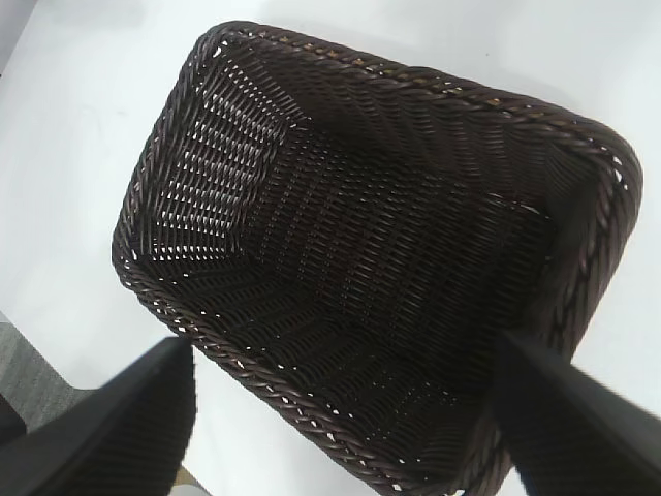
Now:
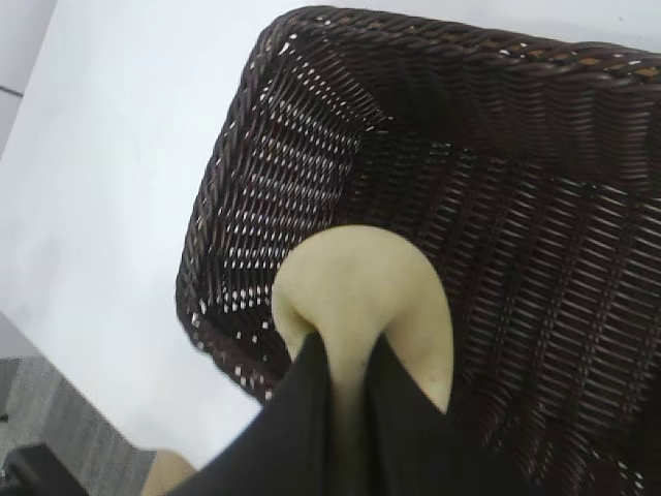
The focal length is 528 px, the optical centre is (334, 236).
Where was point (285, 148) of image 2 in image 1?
[216, 133]
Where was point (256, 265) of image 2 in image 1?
[185, 227]
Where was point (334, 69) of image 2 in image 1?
[258, 73]
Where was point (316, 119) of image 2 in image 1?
[244, 112]
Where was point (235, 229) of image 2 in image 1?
[168, 196]
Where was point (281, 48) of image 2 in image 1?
[214, 51]
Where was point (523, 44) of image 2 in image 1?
[380, 65]
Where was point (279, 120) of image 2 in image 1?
[211, 109]
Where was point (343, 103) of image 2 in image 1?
[269, 102]
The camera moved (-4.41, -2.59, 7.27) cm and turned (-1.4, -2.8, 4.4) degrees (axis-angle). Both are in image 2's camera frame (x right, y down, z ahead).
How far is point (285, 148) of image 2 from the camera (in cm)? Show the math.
Match in image 1: (216, 133)
Lens distortion: small
Without the rotation = (216, 133) rotated by (1.4, 2.8, -4.4) degrees = (234, 129)
Disparity in x = 234 - 285 = -51 px
Pixels from centre = 234 - 334 = -100 px
Depth = (focal length * move right - pixels from centre * move ahead) / disparity = (528 * (-4.41) - (-100) * 7.27) / (-51) = (-2328.48 - (-727)) / (-51) = -1601.48 / (-51) = 31.4 cm
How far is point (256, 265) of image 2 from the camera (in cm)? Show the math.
Match in image 1: (185, 227)
Lens distortion: small
Without the rotation = (185, 227) rotated by (1.4, 2.8, -4.4) degrees = (212, 225)
Disparity in x = 212 - 256 = -44 px
Pixels from centre = 212 - 334 = -122 px
Depth = (focal length * move right - pixels from centre * move ahead) / disparity = (528 * (-4.41) - (-122) * 7.27) / (-44) = (-2328.48 - (-886.94)) / (-44) = -1441.54 / (-44) = 32.8 cm
